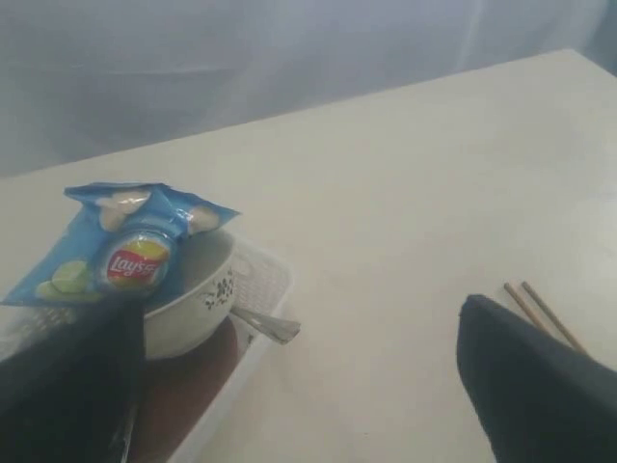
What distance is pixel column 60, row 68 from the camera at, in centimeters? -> approx. 67.1 centimeters
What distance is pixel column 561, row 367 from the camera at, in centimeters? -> approx. 8.3 centimeters
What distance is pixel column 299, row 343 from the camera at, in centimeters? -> approx. 44.7 centimeters
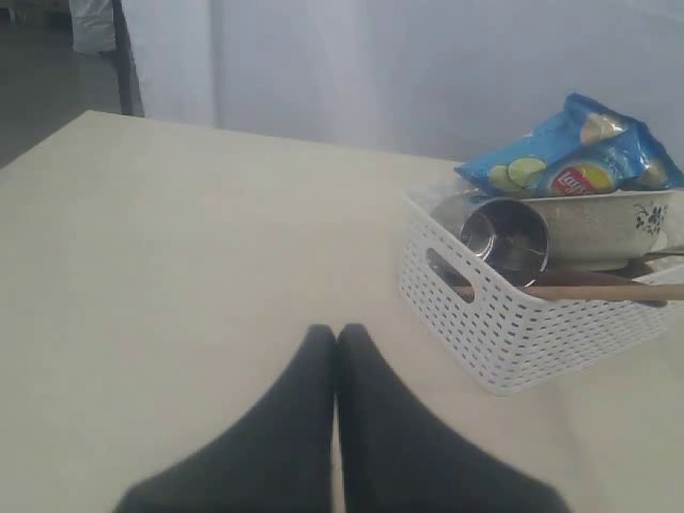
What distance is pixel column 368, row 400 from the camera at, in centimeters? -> approx. 8.2 centimeters
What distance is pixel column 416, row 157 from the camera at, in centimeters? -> approx. 70.5 centimeters
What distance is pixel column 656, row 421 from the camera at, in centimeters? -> approx. 35.8 centimeters
